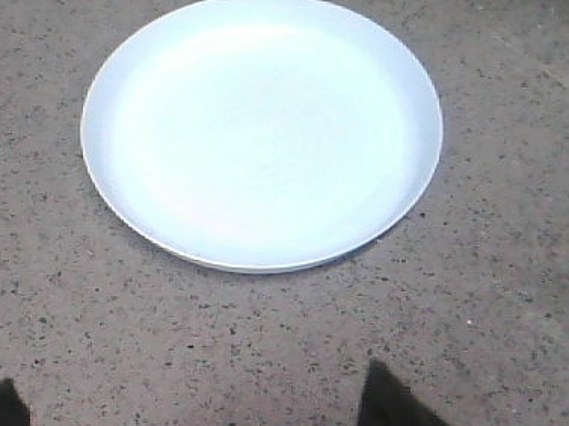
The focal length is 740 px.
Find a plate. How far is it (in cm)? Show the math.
Pixel: (261, 129)
Opposite edges: (82, 133), (441, 133)
Apparent size = 441 - 82 = 359 px
True size ≈ 18.1 cm
Distance from the camera = focal length · true size / apparent size = 740 · 18.1 / 359 = 37.3 cm
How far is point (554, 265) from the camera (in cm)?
34.6
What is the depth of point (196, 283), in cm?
35.3
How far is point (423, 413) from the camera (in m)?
0.102
